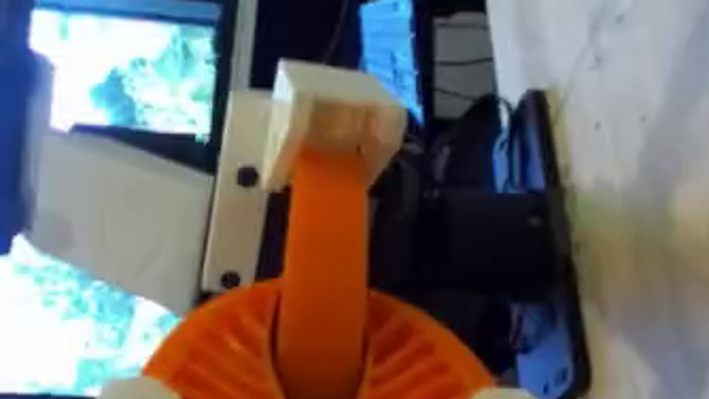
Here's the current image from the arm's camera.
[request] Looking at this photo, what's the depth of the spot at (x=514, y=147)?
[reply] It's roughly 50.2 centimetres from the lens.
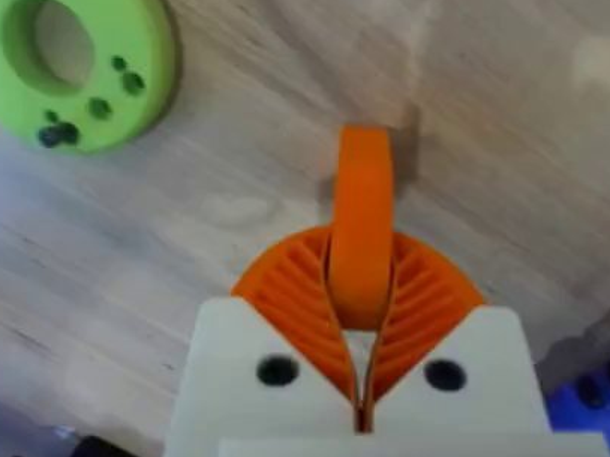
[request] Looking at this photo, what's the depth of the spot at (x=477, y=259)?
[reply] It's roughly 25.9 centimetres from the lens.
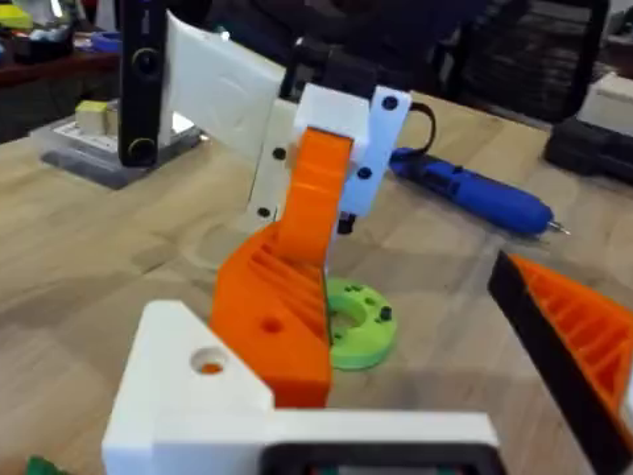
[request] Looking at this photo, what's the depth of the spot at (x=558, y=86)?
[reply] It's roughly 164.1 centimetres from the lens.
